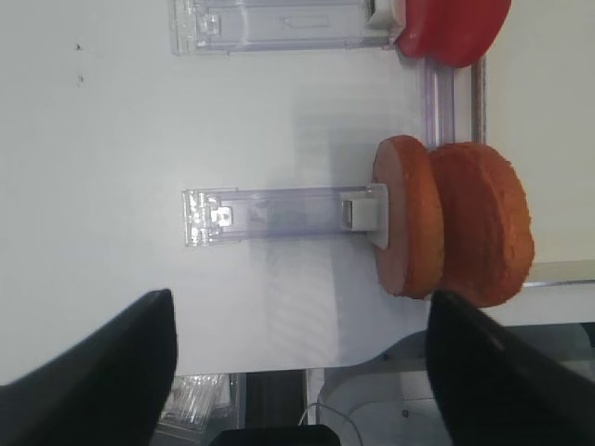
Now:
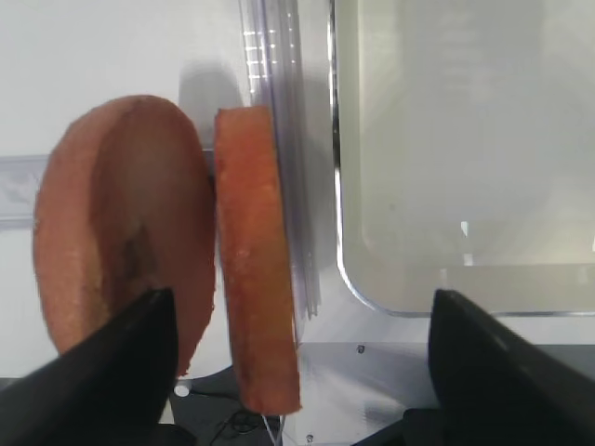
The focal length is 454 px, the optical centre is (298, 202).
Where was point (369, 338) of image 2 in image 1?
hidden
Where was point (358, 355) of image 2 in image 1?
[402, 421]
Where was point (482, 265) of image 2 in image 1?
[554, 261]
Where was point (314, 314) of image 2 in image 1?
hidden
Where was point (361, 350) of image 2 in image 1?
[405, 415]
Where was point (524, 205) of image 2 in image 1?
[574, 221]
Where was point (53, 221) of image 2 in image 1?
[418, 175]
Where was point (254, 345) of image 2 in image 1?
[517, 233]
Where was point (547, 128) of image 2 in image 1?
[580, 175]
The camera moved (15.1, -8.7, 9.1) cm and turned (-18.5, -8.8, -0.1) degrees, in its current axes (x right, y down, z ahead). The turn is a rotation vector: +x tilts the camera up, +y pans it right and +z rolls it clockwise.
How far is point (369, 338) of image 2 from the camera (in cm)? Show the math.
Same point in image 1: hidden, so can't triangulate
Estimated depth ≈ 22.9 cm
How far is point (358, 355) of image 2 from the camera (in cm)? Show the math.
Same point in image 1: (402, 421)
Lens distortion: small
Corrected for the turn = (402, 421) rotated by (18.5, 8.8, 0.1) degrees = (465, 266)
Shift in x = 465 - 358 = 107 px
Pixels from centre = 465 - 298 = 167 px
Depth = (focal length * move right - pixels from centre * move ahead) / shift = (454 * 15.1 - 167 * 9.1) / 107 = (6855.4 - 1519.7) / 107 = 5335.7 / 107 = 49.9 cm
